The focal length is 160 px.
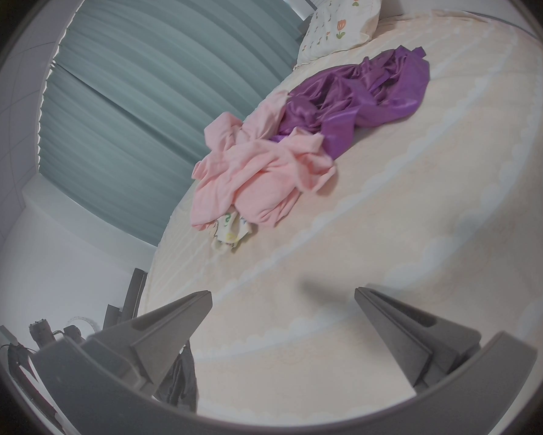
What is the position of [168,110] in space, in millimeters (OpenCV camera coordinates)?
(-924, -934, 1081)

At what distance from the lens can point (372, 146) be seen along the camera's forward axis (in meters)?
0.141

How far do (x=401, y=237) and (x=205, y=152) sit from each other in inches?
64.96

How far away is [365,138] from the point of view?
0.501 ft

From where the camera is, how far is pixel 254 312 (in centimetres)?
15.4

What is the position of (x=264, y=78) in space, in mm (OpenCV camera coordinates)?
(-70, -1149, 1043)

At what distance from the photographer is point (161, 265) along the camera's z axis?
0.692m

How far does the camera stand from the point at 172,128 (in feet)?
3.931

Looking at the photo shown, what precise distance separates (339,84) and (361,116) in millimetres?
75

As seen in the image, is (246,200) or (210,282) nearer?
(246,200)

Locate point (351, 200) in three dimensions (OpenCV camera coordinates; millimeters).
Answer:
(74, -15, 134)

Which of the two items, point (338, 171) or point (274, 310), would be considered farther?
point (338, 171)

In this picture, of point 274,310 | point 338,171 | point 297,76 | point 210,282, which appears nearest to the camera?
point 274,310

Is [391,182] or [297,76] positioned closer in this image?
[391,182]

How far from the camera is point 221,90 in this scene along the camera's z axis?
1060mm

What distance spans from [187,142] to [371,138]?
1.611 metres

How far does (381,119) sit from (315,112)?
81 millimetres

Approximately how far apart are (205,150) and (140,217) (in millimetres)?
1422

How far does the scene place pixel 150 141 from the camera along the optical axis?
1.226 m

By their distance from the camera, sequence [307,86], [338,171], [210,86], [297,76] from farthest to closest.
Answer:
1. [210,86]
2. [297,76]
3. [307,86]
4. [338,171]

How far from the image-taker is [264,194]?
19.0 cm

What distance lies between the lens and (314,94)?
187 millimetres

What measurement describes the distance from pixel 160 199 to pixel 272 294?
2084 millimetres
